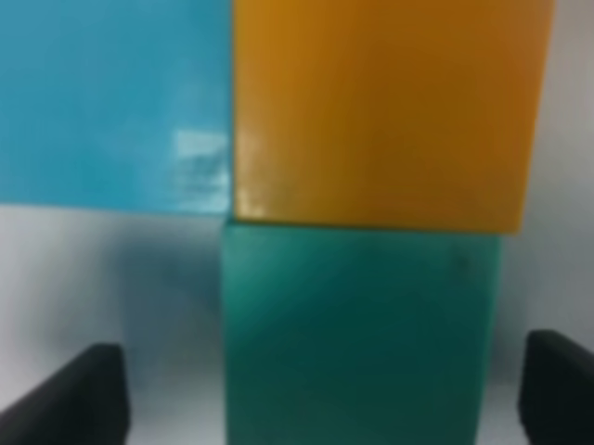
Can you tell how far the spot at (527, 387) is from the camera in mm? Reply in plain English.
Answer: Somewhere near 118 mm.
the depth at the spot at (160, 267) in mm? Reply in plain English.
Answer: Its depth is about 125 mm.
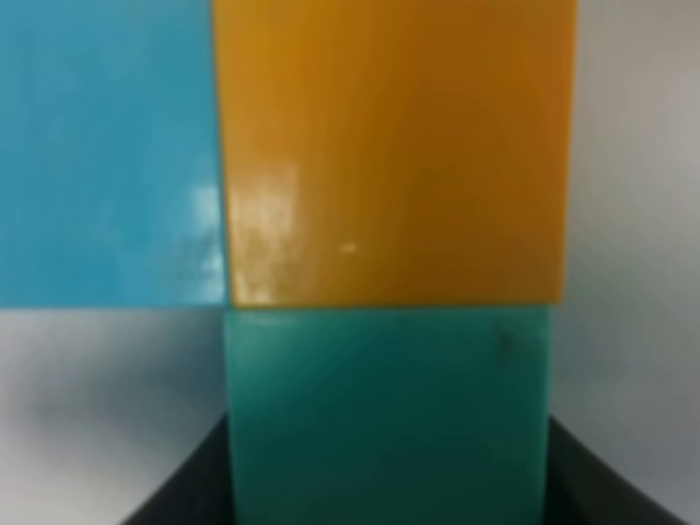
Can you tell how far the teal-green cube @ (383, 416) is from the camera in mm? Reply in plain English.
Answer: Somewhere near 91 mm.
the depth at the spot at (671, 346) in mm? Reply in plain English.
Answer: Its depth is about 120 mm.
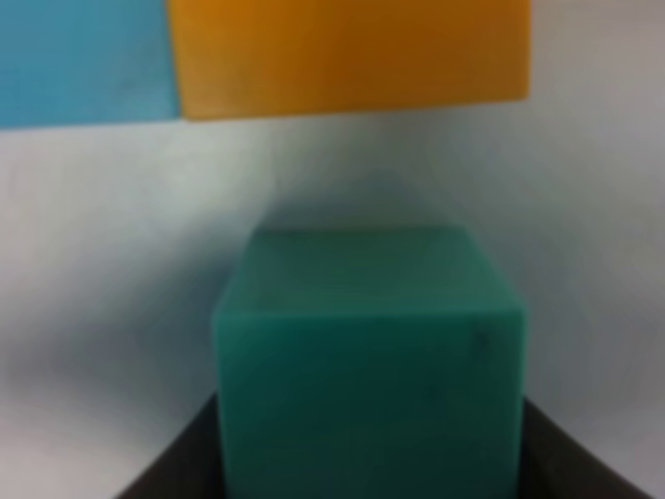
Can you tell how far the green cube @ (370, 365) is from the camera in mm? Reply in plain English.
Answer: Somewhere near 89 mm.
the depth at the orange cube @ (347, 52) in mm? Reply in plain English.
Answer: Its depth is about 75 mm.
